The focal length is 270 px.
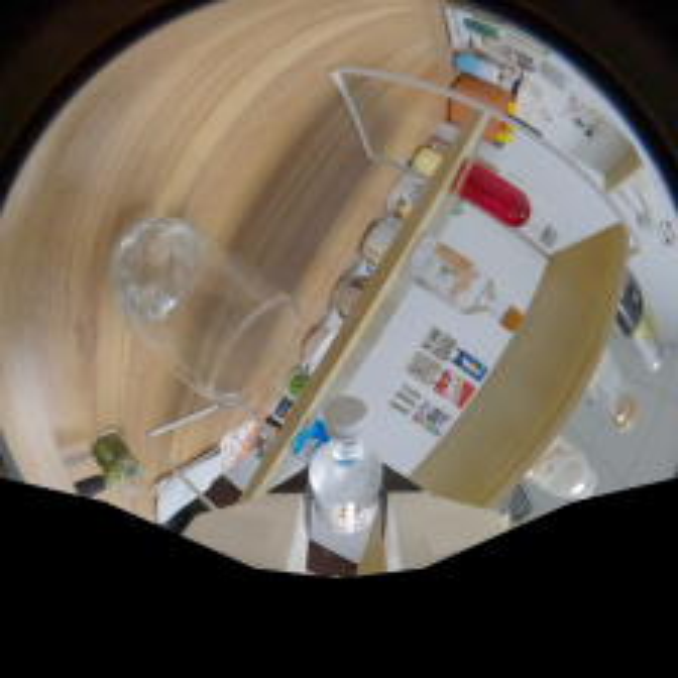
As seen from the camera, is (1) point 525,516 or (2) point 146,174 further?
(1) point 525,516

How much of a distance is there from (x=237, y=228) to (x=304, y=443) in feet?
0.68

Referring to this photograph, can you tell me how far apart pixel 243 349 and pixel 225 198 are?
14.3 centimetres

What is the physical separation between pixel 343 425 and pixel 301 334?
503mm

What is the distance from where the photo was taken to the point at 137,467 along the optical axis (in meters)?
0.18

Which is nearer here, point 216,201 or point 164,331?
point 164,331

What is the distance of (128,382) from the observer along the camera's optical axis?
0.20 metres

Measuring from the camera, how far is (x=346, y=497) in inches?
3.89

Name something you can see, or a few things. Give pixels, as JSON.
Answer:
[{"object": "clear bottle", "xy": [343, 482]}, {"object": "bench", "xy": [183, 137]}, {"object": "glass", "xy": [204, 310]}]

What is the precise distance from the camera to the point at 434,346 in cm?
188.9

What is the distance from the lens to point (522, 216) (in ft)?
0.50

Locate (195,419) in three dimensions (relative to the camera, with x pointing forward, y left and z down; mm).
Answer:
(356, 224, 122)

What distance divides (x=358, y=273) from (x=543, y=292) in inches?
16.86

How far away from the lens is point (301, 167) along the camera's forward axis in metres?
0.24

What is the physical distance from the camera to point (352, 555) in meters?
2.28

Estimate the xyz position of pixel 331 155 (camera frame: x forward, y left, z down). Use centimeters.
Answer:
(27.1, 1.0, -23.1)

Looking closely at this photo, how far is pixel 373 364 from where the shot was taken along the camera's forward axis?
79.96 inches

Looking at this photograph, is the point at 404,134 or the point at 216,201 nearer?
the point at 216,201
